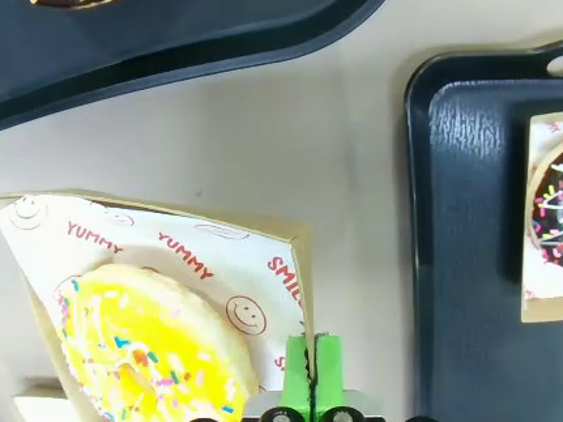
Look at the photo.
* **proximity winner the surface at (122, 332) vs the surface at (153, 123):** The surface at (122, 332).
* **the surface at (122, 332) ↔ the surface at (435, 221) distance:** 9.2 inches.
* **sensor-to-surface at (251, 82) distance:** 12.1 inches.
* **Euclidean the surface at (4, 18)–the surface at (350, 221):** 12.2 inches.
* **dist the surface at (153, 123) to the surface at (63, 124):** 3.0 inches.
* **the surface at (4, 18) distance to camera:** 12.1 inches.
